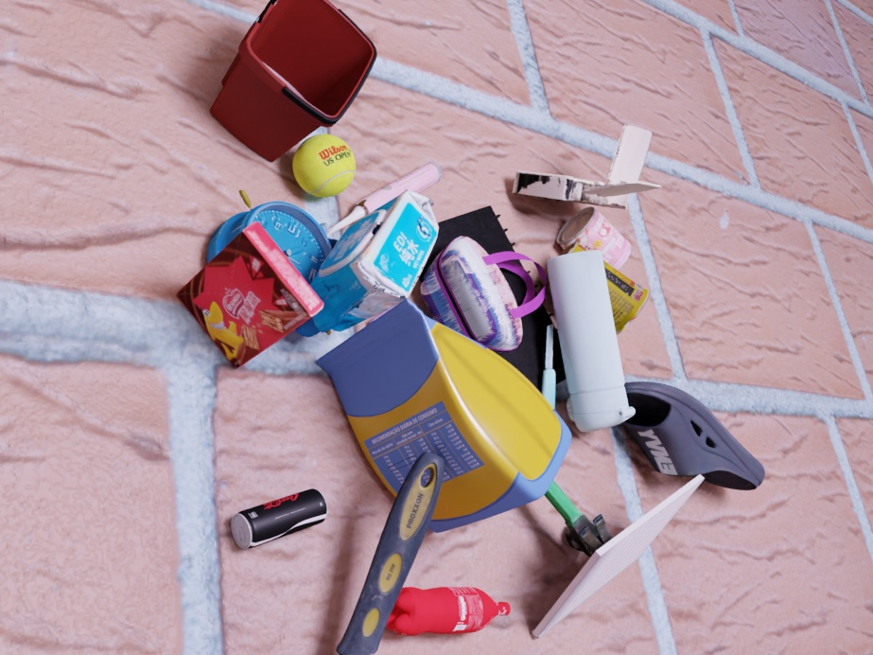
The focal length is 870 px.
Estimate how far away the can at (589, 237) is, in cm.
115.0
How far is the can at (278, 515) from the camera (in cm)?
74.1
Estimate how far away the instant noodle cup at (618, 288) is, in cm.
109.2
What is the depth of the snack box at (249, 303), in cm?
74.2
